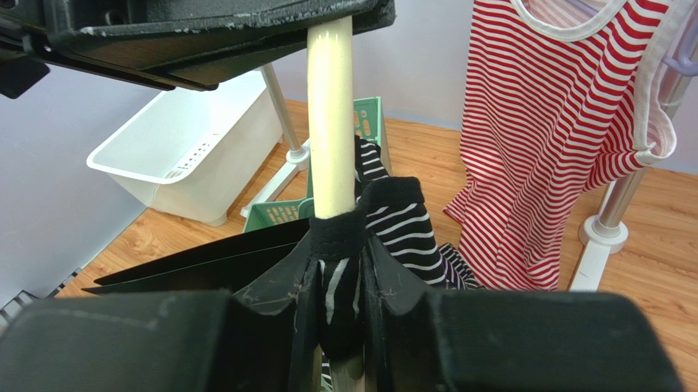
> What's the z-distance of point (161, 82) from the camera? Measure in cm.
13 cm
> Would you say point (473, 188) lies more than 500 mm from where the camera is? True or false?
True
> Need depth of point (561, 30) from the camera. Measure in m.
0.33 m
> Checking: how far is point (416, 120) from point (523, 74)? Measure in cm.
41 cm
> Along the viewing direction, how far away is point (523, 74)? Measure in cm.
43 cm
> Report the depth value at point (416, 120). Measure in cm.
83 cm
